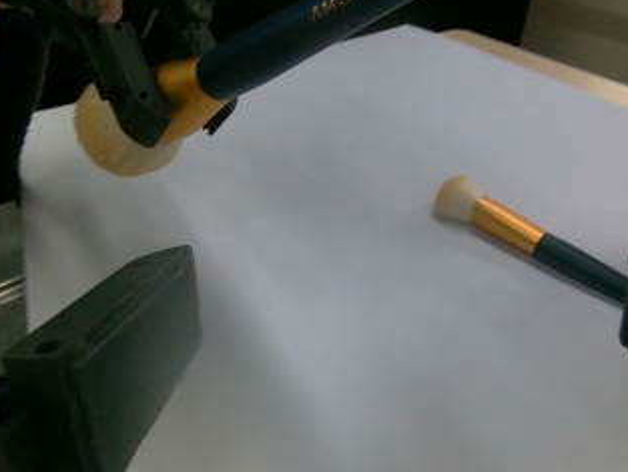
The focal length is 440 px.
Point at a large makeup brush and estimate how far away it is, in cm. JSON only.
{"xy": [460, 205], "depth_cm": 28.2}
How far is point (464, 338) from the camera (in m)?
0.225
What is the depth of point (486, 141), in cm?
37.4
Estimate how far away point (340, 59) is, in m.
0.534
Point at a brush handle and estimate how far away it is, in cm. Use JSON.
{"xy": [251, 57], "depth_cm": 13.2}
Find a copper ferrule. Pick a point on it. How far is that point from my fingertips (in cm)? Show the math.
Where the fingertips would meet: at (404, 255), depth ≈ 11.2 cm
Copper ferrule: at (496, 219), depth ≈ 27.2 cm
Ahead = object depth - fingertip depth = 27.2 - 11.2 = 16.0 cm
Right of the fingertips ≈ 7.0 cm
Down from the fingertips ≈ -1.3 cm
Total distance = √(ahead² + right² + down²) = √(16.0² + 7.0² + (-1.3)²) = 17.5 cm
